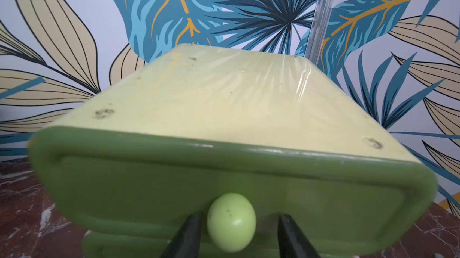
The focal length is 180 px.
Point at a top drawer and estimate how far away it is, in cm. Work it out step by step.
Location: (232, 179)
Opposite edges: (42, 129), (421, 164)
Size in the image = √((421 - 42)² + (164 - 129)²) = 381 px
True size ≈ 17.1 cm
Distance from the camera = focal length × true size / size in the image = 180 × 17.1 / 381 = 8.1 cm
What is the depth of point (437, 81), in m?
0.38
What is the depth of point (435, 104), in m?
0.39
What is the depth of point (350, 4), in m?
0.51
